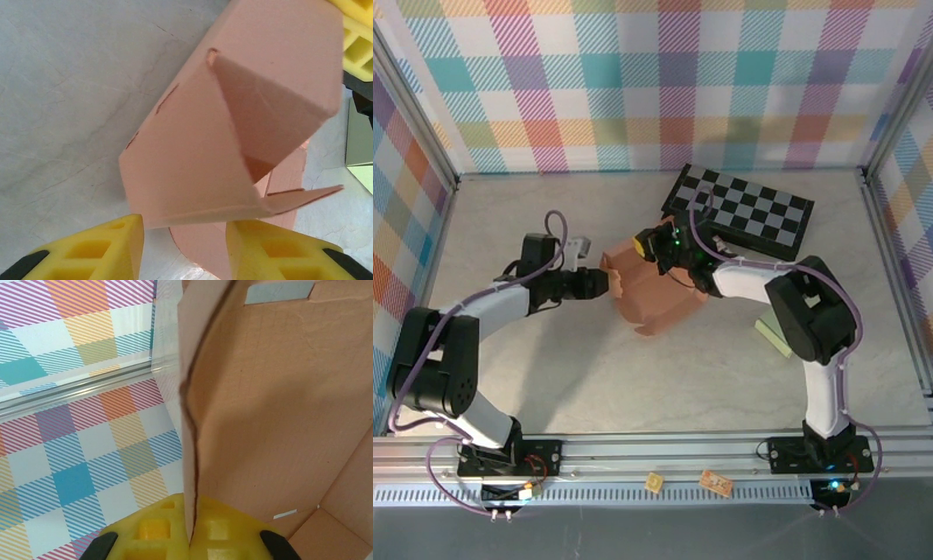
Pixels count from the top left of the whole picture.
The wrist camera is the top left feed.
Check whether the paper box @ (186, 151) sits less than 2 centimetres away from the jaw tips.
nope
